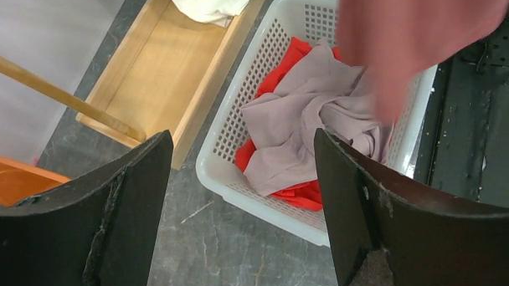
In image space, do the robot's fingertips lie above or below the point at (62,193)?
In the image, the robot's fingertips are above the point at (62,193).
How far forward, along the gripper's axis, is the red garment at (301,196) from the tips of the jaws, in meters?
0.116m forward.
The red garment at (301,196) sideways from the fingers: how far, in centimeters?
Best guess: 8.5cm to the right.
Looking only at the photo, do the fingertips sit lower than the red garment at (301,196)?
No.
